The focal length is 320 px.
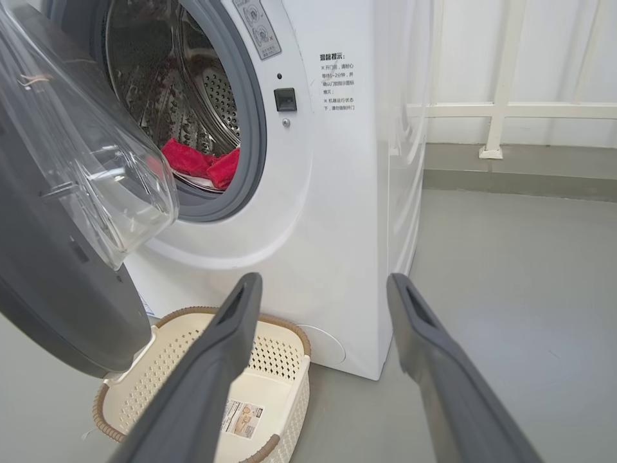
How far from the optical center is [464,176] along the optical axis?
1.04 m

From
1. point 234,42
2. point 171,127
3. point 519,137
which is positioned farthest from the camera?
point 519,137

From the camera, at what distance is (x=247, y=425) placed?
20.18 inches

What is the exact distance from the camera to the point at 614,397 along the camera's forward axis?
1.527 ft

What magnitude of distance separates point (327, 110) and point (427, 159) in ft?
3.08

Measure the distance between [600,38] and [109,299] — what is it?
1.29 metres

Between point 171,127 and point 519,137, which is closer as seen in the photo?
point 171,127

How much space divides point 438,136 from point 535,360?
86.8 centimetres

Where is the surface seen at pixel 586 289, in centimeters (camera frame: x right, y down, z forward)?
(59.0, 12.2, 64.7)

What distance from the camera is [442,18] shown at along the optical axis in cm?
93.6

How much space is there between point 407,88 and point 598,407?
554mm

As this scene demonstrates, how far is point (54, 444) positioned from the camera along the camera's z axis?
0.54 m

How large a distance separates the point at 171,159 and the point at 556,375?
2.406ft

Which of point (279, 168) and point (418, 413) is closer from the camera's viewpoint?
point (279, 168)

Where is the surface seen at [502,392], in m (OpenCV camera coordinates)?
(0.310, 0.258, 0.492)

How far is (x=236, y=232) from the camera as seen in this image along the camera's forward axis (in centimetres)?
47.2

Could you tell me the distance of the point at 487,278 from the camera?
717 mm

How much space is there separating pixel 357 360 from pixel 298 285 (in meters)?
0.17

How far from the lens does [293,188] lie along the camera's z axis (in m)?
0.38

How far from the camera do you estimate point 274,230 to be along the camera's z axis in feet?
1.42

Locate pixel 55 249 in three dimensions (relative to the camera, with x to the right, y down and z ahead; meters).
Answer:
(-0.140, 0.010, 0.173)

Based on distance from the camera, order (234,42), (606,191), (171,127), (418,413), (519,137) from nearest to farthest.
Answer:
(234,42) < (418,413) < (171,127) < (606,191) < (519,137)

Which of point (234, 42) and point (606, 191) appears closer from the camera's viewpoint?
point (234, 42)
